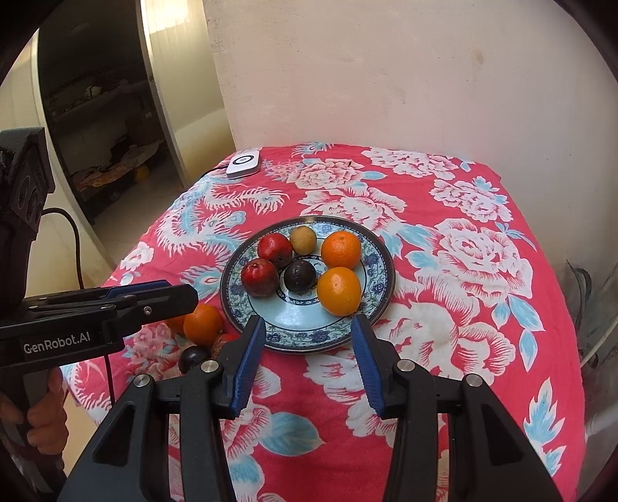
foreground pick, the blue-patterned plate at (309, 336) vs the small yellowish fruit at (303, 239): The blue-patterned plate
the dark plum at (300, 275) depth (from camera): 7 inches
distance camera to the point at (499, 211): 10 inches
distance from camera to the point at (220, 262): 10 inches
